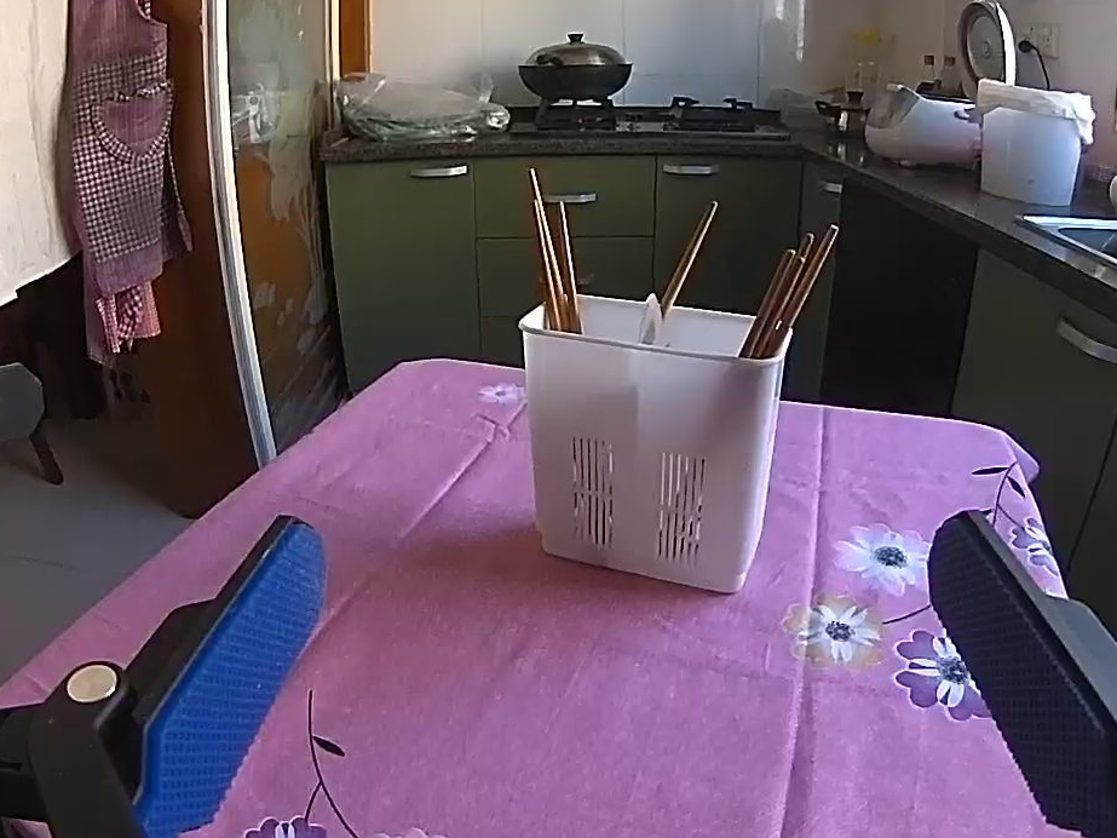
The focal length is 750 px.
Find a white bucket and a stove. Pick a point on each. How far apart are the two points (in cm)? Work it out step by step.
White bucket: at (648, 443), depth ≈ 40.1 cm
Stove: at (687, 115), depth ≈ 209.2 cm
Gap across the image ≈ 68.6 cm
Depth gap = 209.2 - 40.1 = 169.1 cm
Straight-line distance = √(gap across the image² + depth gap²) = √(68.6² + 169.1²) = 182.5 cm
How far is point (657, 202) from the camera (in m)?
1.933
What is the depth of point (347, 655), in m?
0.366
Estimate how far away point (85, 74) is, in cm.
108.6
